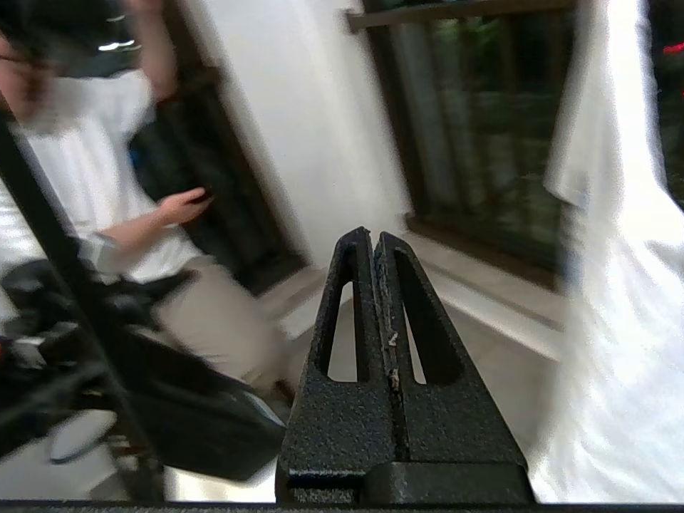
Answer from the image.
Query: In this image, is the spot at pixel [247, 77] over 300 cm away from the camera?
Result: No.
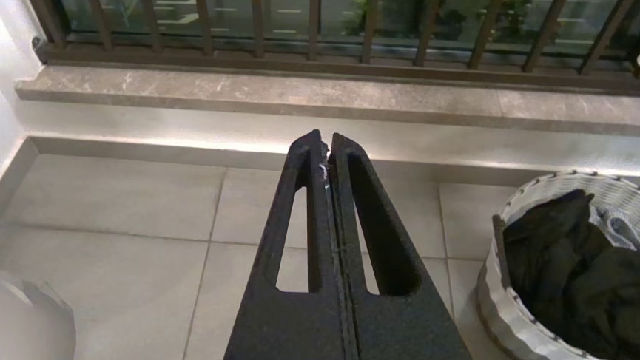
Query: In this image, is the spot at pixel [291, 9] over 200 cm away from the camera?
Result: No.
